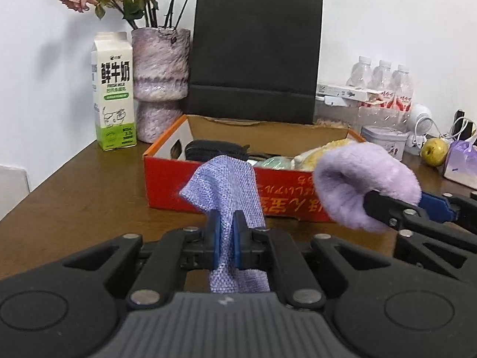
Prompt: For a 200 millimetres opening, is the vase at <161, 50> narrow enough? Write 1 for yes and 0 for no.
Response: 1

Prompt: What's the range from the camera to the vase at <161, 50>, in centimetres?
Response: 49.3 centimetres.

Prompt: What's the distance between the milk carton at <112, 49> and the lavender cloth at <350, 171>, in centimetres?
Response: 46.0 centimetres.

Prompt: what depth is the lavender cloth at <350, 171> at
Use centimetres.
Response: 18.8 centimetres.

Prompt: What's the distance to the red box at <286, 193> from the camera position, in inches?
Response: 12.2 inches.

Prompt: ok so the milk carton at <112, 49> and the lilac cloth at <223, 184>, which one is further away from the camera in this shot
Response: The milk carton.

